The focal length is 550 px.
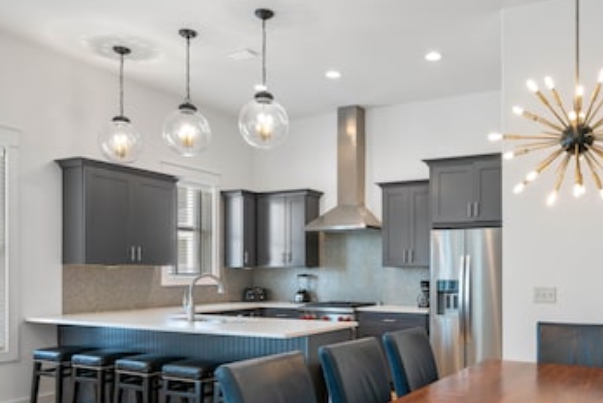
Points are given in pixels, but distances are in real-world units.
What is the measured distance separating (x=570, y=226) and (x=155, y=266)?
4.29m

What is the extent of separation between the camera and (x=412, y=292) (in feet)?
20.7

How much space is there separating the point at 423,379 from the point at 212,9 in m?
3.17

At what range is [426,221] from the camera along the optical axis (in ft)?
19.5

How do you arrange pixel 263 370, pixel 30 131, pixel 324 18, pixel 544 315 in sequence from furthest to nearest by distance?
1. pixel 30 131
2. pixel 324 18
3. pixel 544 315
4. pixel 263 370

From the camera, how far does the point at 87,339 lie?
5.14 meters

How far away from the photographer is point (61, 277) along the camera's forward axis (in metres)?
5.46

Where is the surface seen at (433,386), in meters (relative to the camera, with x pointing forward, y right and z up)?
(2.39, 0.60, -0.85)

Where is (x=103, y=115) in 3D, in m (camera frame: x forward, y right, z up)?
(5.93, -1.87, 0.80)

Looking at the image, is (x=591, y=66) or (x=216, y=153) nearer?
(x=591, y=66)

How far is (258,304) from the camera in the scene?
6850 millimetres

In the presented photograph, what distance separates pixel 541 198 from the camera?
3782mm

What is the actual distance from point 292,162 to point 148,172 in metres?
2.14

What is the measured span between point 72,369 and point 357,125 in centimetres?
394

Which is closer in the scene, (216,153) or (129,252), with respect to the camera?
(129,252)

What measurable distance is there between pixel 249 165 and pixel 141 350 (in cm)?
352

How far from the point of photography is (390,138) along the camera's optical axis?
22.0 ft

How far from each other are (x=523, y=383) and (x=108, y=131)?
381cm

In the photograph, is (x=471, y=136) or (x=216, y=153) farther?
(x=216, y=153)

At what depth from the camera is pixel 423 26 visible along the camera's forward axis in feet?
14.9

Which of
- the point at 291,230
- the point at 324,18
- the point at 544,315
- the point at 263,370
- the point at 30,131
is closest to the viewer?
the point at 263,370

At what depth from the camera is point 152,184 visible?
232 inches

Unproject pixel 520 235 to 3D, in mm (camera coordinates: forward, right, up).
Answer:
(3834, 1605, -239)
